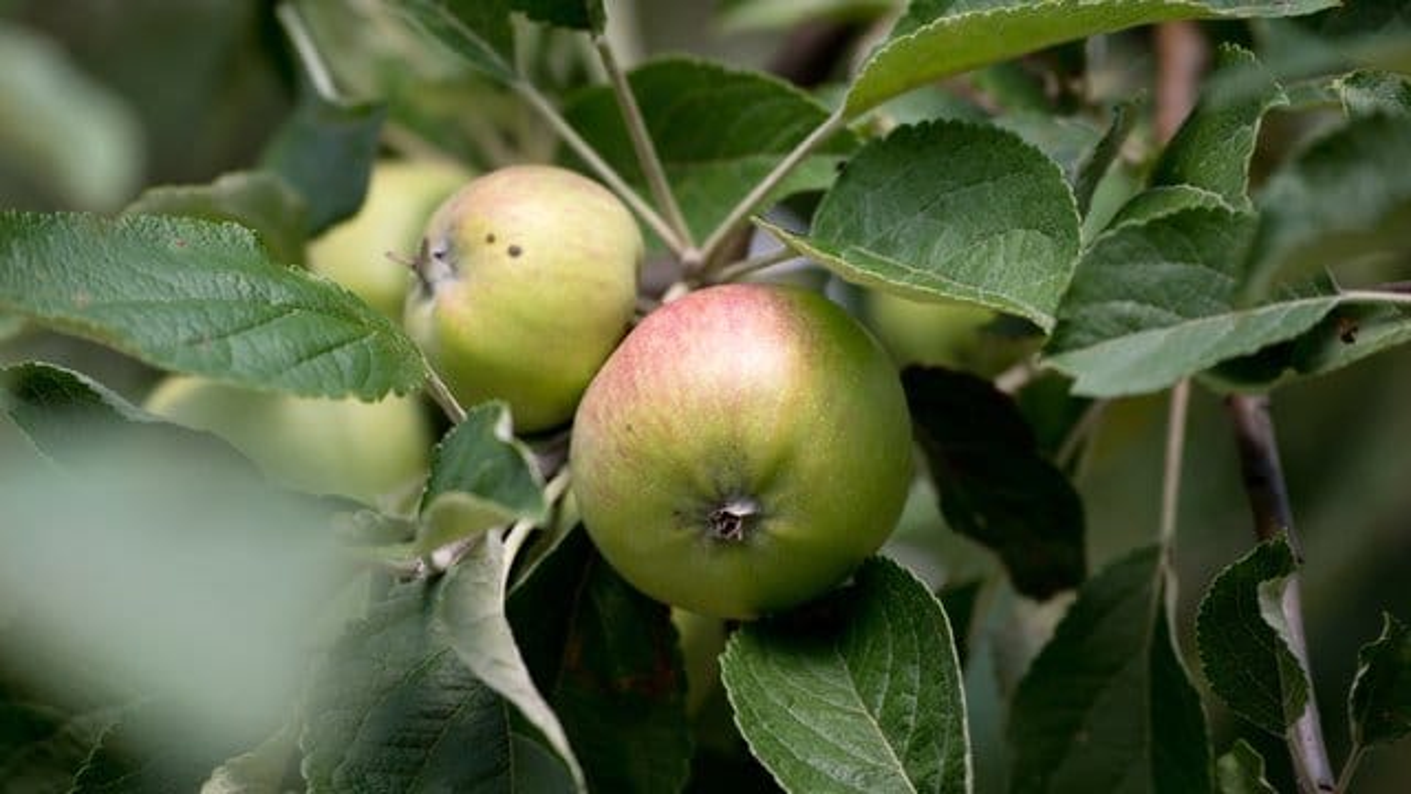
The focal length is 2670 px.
[INFO] the apple at (741, 448)_width (meters): 0.066
[INFO] the thin twig at (642, 142) depth estimate (meters): 0.588
[INFO] the green leaf at (951, 221) depth value (meters): 0.531
[INFO] the green leaf at (951, 221) ↔ the thin twig at (642, 142) distance (meters): 0.088
